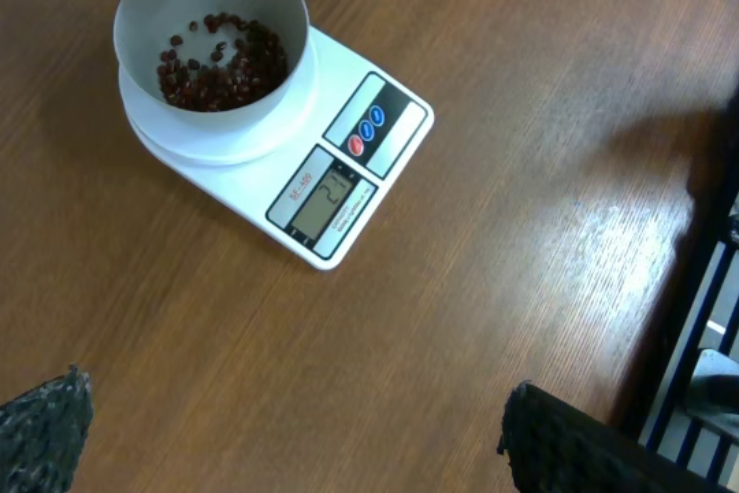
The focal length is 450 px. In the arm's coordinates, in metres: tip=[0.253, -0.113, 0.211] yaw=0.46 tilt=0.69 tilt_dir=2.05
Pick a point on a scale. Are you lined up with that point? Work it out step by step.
Scale: at (301, 170)
Going straight down, the gripper lands at: (307, 368)
Error right in the image ≈ -0.005 m
Error up in the image ≈ 0.138 m
Image right, in the arm's axes = (cos(yaw), sin(yaw)) = (cos(0.46), sin(0.46)) = (0.896, 0.444)
Image up, in the arm's axes = (-sin(yaw), cos(yaw)) = (-0.444, 0.896)
Move = error right * image right + error up * image up = -0.005 * (0.896, 0.444) + 0.138 * (-0.444, 0.896) = (-0.066, 0.121) m
New position = tip + move = (0.253, -0.113) + (-0.066, 0.121) = (0.187, 0.008) m
Distance to move = sqrt((-0.066)^2 + 0.121^2) = 0.138 m
Lined up (within 0.02 m)? 0.138 >= 0.02, so no
